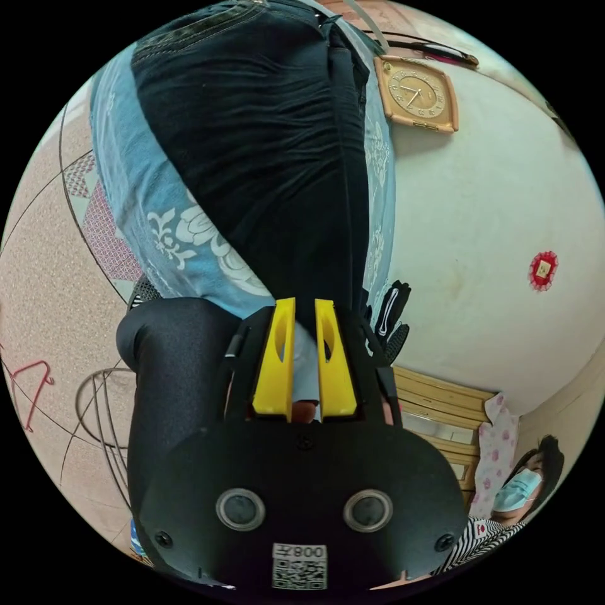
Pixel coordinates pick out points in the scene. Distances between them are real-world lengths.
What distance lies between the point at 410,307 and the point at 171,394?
161.9 cm

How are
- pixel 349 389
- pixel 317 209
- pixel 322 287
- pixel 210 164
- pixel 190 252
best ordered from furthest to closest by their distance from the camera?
pixel 322 287, pixel 317 209, pixel 190 252, pixel 210 164, pixel 349 389

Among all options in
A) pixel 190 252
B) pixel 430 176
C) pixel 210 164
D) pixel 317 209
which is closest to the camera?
pixel 210 164

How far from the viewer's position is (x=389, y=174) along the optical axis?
2.302ft

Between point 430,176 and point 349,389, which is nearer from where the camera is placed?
point 349,389

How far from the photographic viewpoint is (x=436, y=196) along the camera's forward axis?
2.520 ft

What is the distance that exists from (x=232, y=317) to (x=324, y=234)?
0.158 metres

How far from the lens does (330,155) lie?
0.506ft

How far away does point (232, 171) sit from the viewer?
0.113 m

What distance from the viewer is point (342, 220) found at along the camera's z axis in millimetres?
223

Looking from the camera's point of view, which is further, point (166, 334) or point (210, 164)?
point (166, 334)

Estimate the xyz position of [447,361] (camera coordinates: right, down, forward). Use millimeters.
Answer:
(1506, 577, 1480)

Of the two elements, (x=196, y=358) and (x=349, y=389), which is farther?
(x=196, y=358)

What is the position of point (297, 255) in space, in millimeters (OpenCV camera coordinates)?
(-10, -62, 208)

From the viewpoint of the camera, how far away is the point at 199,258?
0.150m

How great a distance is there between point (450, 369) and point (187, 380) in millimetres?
2301

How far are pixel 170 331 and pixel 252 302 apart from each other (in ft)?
0.341

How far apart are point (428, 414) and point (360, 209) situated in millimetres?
2350

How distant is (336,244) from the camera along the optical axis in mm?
242

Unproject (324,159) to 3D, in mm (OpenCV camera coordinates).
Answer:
(21, -164, 155)

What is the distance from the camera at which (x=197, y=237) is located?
0.447 feet

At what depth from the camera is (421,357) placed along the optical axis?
165.5 centimetres

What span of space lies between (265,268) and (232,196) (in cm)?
8.0
